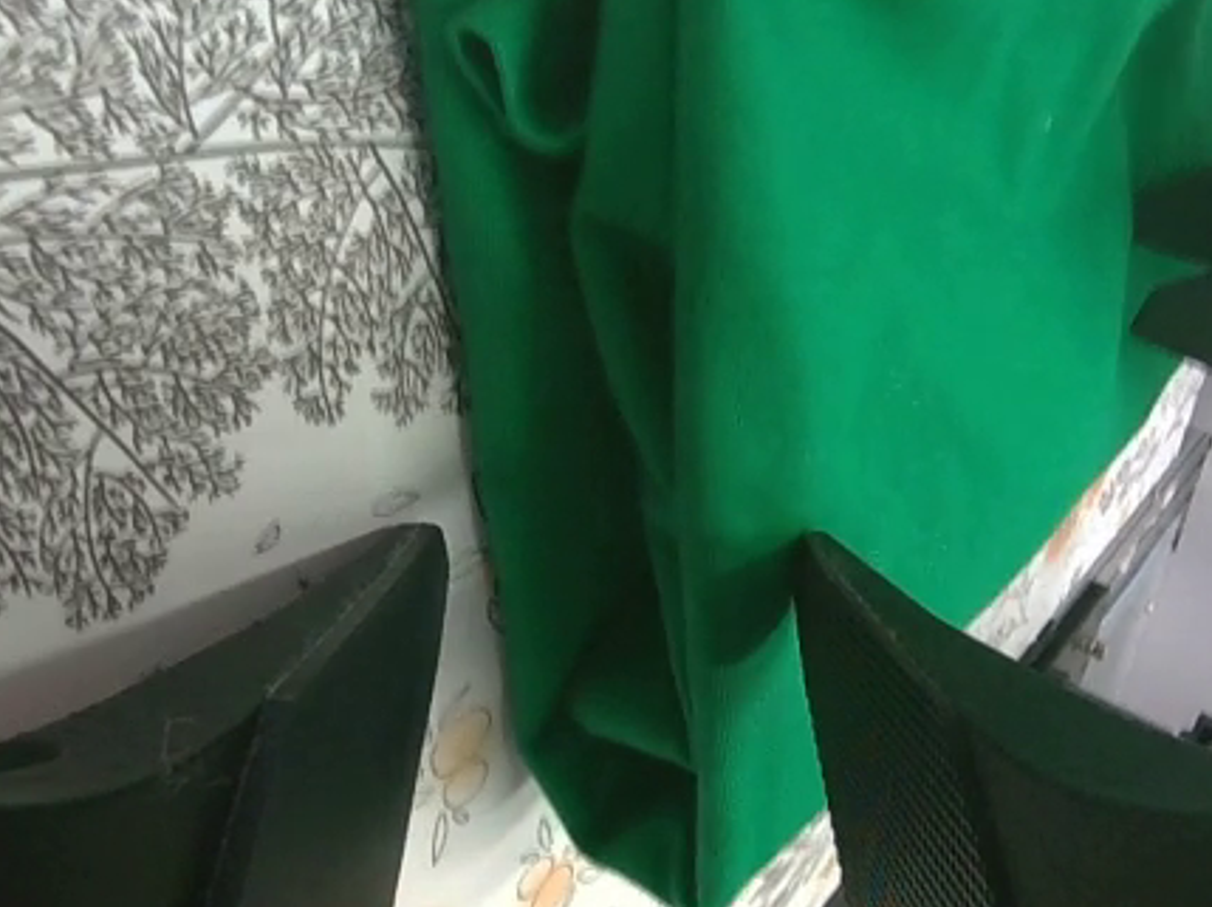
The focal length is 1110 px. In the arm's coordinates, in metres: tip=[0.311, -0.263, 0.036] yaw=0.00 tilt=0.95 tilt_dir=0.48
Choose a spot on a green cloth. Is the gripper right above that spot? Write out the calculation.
Green cloth: pixel (820, 29)
Going straight down, the gripper lands at: (608, 548)
Error right in the image ~ 0.019 m
Error up in the image ~ 0.066 m
Image right, in the arm's axes = (cos(yaw), sin(yaw)) = (cos(0.00), sin(0.00)) = (1.000, 0.000)
Image up, in the arm's axes = (-sin(yaw), cos(yaw)) = (0.000, 1.000)
Move = error right * image right + error up * image up = 0.019 * (1.000, 0.000) + 0.066 * (0.000, 1.000) = (0.019, 0.066) m
Target = tip + move = (0.311, -0.263) + (0.019, 0.066) = (0.330, -0.197) m
Distance to move = sqrt(0.019**2 + 0.066**2) = 0.069 m
Lined up (within 0.02 m)? 0.069 >= 0.02, so no
